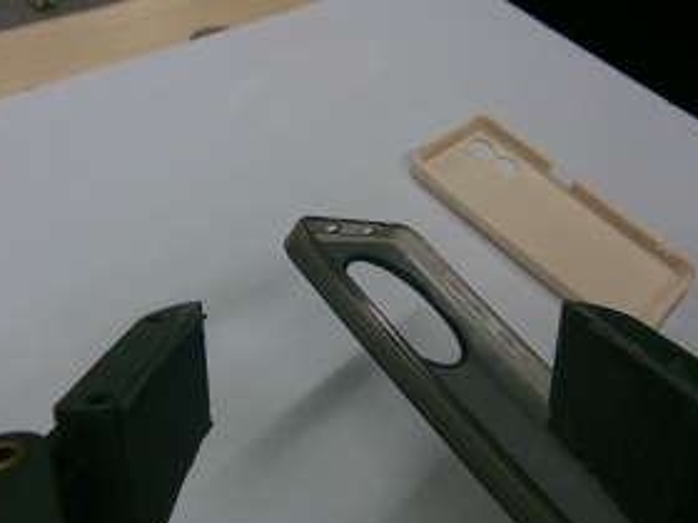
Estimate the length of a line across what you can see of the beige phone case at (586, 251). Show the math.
Actual span ≈ 16.6 cm
Edge pixels: (435, 141), (669, 311)
Apparent span = sqrt((669 - 435)^2 + (311 - 141)^2) = 289 px
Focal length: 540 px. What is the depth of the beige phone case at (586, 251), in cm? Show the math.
Depth = focal length * actual span / apparent span = 540 * 16.6 / 289 = 31.0 cm
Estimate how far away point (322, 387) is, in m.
0.244
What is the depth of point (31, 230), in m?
0.265
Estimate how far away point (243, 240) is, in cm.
28.4
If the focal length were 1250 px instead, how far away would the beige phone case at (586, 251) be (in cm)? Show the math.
Depth = focal length * actual span / apparent span = 1250 * 16.6 / 289 = 71.8 cm
